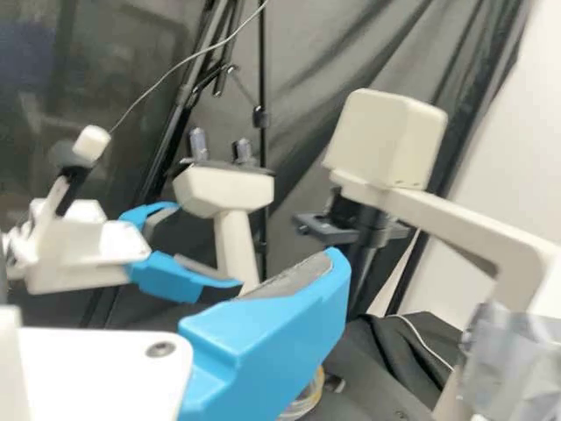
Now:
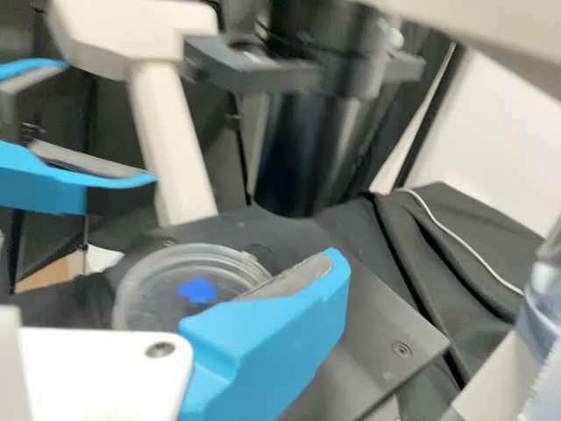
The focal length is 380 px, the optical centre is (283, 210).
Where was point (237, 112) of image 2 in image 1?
[264, 241]
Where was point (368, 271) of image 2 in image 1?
[376, 364]
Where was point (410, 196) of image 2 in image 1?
[402, 322]
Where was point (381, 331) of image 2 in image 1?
[387, 403]
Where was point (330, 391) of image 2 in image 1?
out of view
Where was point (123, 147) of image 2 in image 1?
hidden
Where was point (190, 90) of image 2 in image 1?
hidden
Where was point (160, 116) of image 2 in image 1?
[236, 243]
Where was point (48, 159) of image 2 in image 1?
[184, 267]
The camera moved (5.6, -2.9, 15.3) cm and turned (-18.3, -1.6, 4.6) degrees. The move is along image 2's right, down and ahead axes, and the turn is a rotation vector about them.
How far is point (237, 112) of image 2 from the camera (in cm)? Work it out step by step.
In image 1: (264, 241)
Lens distortion: small
Corrected for the turn = (264, 241) rotated by (18.3, 1.6, -4.6) degrees = (272, 119)
Disparity in x = 272 − 237 = 35 px
Pixels from centre = 272 − 283 = -11 px
Depth = (focal length × move right − pixels from centre × move ahead) / disparity = (380 × 5.6 − (-11) × 15.3) / 35 = (2128 − (-168.3)) / 35 = 2296.3 / 35 = 65.6 cm
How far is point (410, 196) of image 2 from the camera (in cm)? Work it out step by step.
In image 1: (402, 322)
Lens distortion: small
Corrected for the turn = (402, 322) rotated by (18.3, 1.6, -4.6) degrees = (413, 188)
Disparity in y = 188 − 196 = -8 px, too small to triangulate
Depth by eye ≈ 80.8 cm
